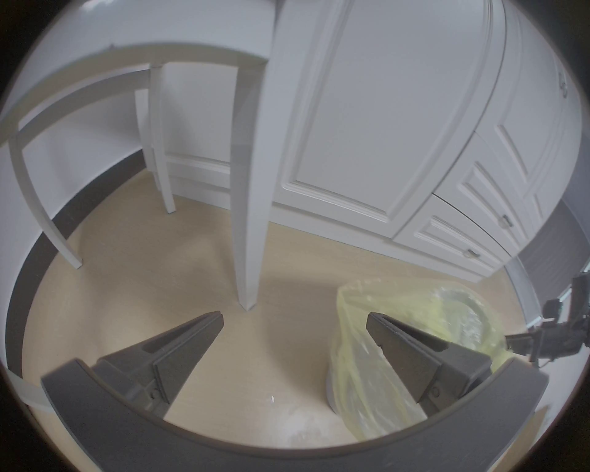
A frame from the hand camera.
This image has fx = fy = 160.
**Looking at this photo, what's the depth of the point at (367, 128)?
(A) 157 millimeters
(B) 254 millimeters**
(B)

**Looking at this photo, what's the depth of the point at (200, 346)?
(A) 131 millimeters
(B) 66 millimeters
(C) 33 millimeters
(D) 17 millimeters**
(B)

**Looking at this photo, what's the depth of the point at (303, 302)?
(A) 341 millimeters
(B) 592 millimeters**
(A)

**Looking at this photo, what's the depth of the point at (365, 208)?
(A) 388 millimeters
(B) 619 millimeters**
(A)

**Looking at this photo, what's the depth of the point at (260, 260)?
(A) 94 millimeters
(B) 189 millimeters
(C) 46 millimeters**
(B)

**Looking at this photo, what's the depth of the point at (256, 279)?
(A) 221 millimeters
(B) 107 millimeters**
(A)

